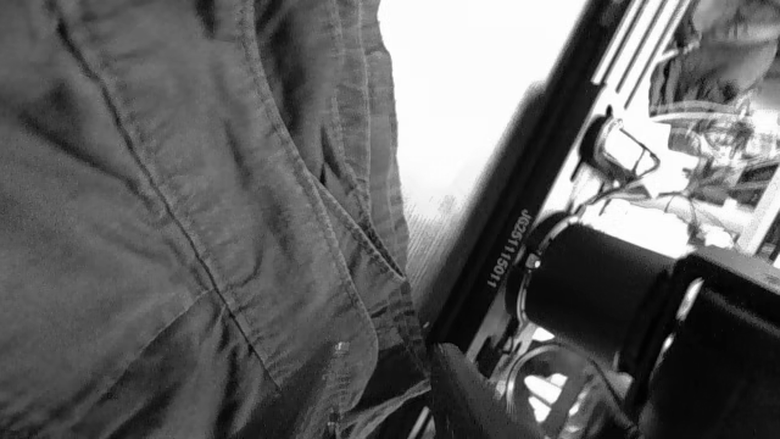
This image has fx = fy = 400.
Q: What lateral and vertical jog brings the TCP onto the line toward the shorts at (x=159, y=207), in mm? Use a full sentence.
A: In the plane perpendicular to the gripper's axis, the tool must move to align with the shorts at (x=159, y=207) by 69 mm left and 24 mm up.
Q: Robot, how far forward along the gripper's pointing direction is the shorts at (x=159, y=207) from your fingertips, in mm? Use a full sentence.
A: Projected onto the approach axis, the distance from the fingertips to the shorts at (x=159, y=207) comes to 38 mm.
